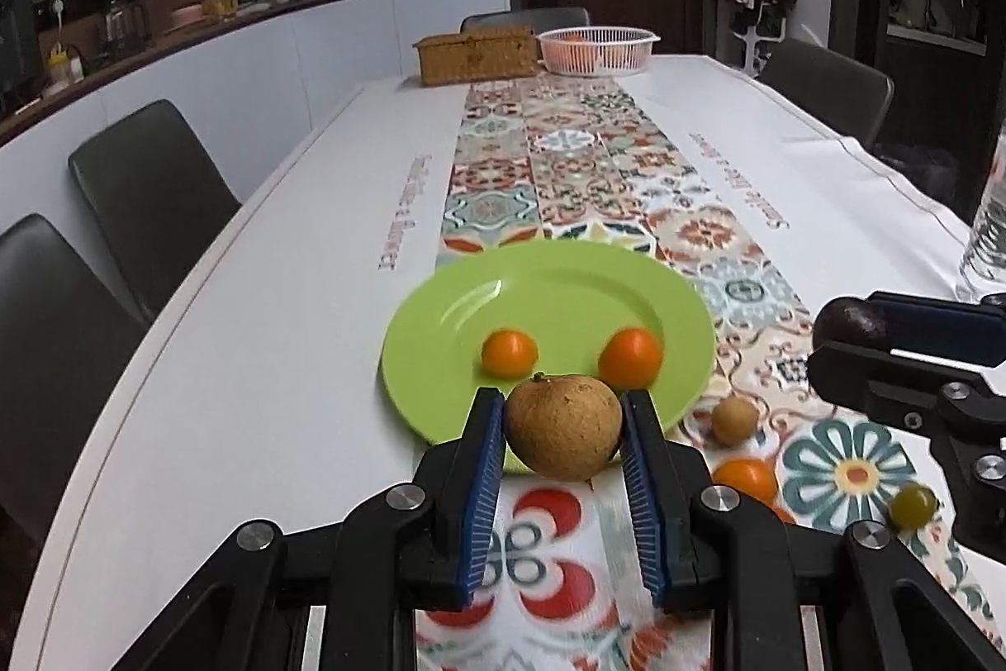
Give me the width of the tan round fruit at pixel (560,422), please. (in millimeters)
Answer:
About 25 mm across.
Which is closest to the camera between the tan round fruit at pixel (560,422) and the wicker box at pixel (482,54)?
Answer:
The tan round fruit sits closer.
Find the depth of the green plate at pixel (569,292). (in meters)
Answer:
It's about 0.387 m away.
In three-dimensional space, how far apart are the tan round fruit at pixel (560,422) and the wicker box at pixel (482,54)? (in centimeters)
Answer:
roughly 102.5 cm
